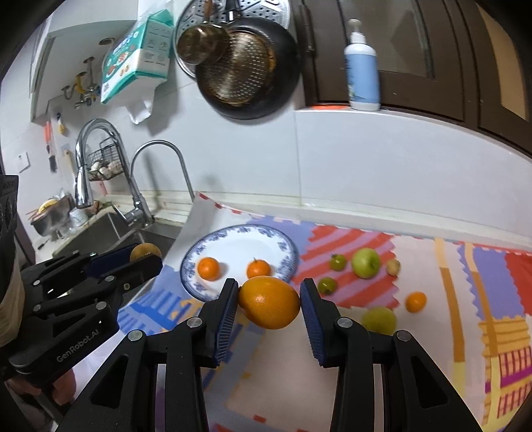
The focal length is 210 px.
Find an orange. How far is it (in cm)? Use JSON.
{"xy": [269, 307], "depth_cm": 10.4}
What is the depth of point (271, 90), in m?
0.296
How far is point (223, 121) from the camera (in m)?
0.402
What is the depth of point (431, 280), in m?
0.267
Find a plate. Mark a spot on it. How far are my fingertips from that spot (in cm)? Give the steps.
Where the fingertips would meet: at (270, 284), depth ≈ 12.9 cm
Plate: at (286, 243), depth ≈ 39.4 cm
Ahead = object depth − fingertip depth = 39.4 − 12.9 = 26.5 cm
Right of the fingertips ≈ 3.2 cm
Down from the fingertips ≈ -0.9 cm
Straight-line distance = √(ahead² + right² + down²) = √(26.5² + 3.2² + (-0.9)²) = 26.7 cm
